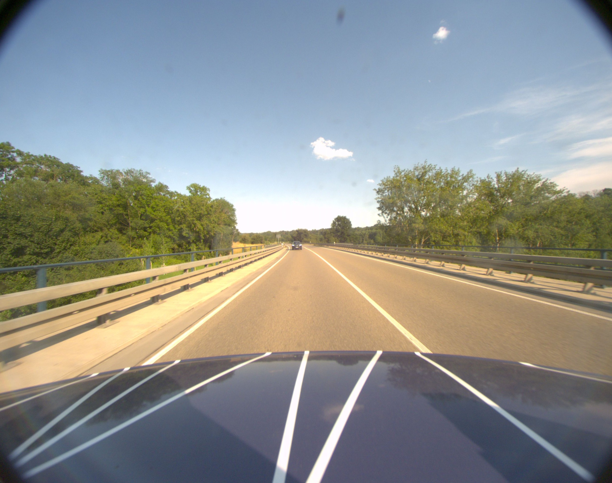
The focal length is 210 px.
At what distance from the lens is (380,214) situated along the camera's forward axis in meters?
43.6

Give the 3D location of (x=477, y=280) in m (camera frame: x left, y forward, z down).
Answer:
(-6.13, 7.72, 1.30)

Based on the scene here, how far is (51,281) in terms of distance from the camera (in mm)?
18459

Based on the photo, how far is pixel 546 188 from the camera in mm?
46955

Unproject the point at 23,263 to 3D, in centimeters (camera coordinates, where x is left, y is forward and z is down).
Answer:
(2264, 1715, 159)

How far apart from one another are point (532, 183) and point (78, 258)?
77.5m

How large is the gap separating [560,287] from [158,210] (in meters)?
60.4

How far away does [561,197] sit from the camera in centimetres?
5049

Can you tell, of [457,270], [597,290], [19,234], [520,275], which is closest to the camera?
[597,290]

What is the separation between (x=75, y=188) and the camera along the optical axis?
3820 centimetres

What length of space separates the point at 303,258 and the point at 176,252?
163ft

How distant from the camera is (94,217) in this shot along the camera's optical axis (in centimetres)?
4900

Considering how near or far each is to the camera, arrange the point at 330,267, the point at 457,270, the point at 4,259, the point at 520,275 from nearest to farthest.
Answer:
the point at 520,275 < the point at 457,270 < the point at 330,267 < the point at 4,259

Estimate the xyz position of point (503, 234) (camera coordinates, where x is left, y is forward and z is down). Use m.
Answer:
(-46.77, 51.13, -2.14)

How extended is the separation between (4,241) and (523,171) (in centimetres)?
8221

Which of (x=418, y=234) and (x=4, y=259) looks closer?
(x=4, y=259)

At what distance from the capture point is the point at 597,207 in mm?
60361

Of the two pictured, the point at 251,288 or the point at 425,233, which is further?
the point at 425,233

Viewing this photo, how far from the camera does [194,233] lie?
57724 millimetres

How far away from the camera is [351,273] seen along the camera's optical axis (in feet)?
34.8

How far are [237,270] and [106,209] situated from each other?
64794 millimetres

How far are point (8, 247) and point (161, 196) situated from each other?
37.2 metres

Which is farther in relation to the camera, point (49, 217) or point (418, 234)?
point (418, 234)
